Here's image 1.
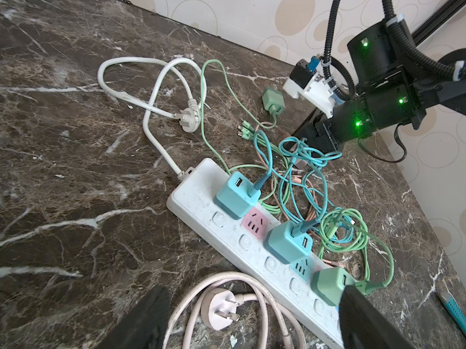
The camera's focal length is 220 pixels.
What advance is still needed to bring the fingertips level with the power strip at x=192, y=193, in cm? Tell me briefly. 16.5 centimetres.
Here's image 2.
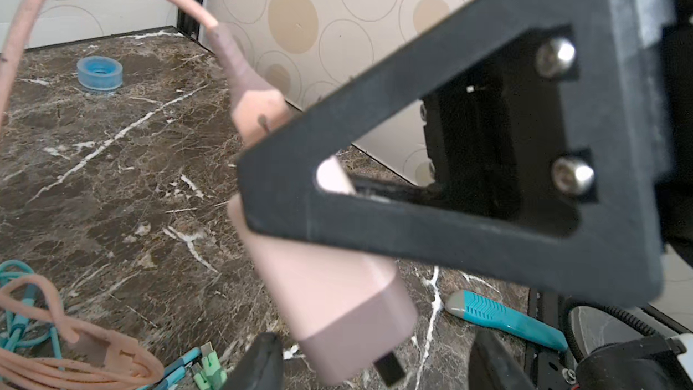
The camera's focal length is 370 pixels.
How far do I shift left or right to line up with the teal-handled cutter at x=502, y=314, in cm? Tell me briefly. 15.2 centimetres to the right or so.
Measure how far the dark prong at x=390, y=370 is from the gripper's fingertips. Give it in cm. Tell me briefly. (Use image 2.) I'd put it at 0.6 centimetres.
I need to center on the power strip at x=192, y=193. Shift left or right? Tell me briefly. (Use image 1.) left
